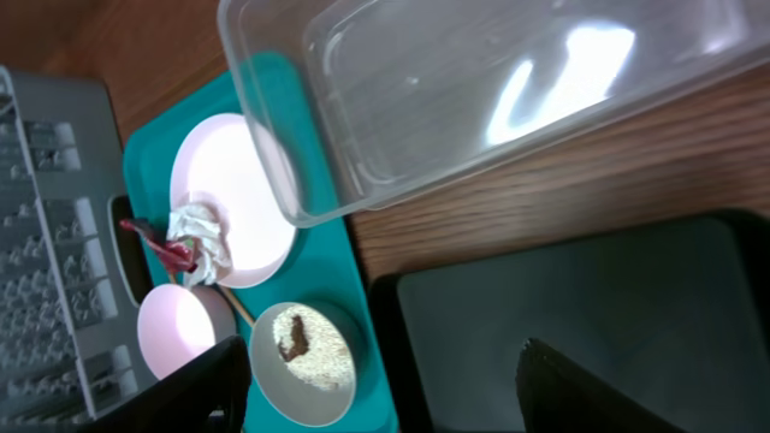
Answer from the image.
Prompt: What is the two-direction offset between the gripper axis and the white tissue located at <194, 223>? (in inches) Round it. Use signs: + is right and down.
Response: [-8, 5]

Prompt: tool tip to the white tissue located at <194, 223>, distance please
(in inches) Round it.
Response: 16

